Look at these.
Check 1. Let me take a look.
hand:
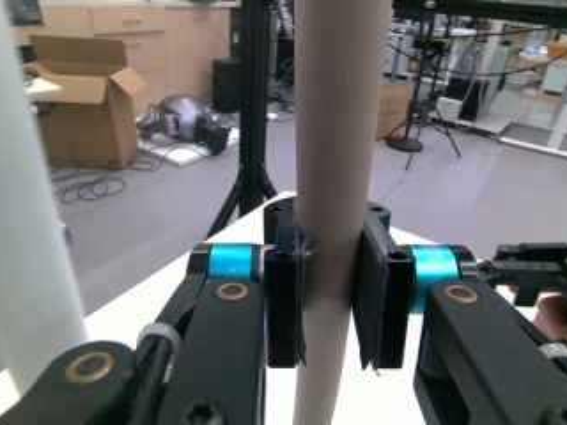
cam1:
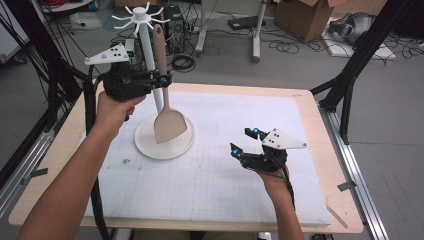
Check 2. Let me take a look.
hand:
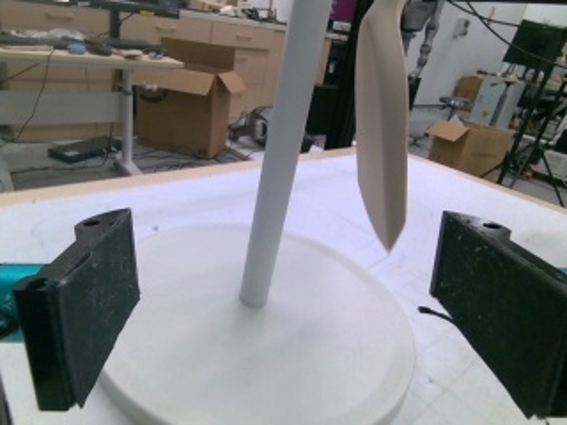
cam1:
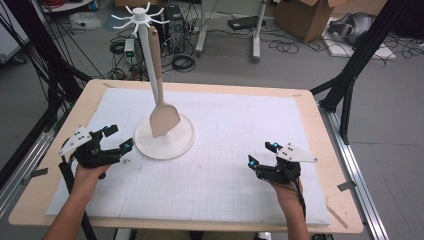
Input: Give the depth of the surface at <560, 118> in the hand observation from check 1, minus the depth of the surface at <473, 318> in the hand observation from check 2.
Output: 9.7 feet
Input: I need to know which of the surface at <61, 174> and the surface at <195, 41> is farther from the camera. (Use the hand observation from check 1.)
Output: the surface at <195, 41>
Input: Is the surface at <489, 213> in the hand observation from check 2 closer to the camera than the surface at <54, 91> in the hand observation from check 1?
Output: yes
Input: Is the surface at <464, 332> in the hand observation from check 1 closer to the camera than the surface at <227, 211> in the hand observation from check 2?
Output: yes
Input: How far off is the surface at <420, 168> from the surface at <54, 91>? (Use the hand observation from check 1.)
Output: 7.2 feet
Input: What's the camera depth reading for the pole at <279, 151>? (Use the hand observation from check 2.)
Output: 0.7 feet
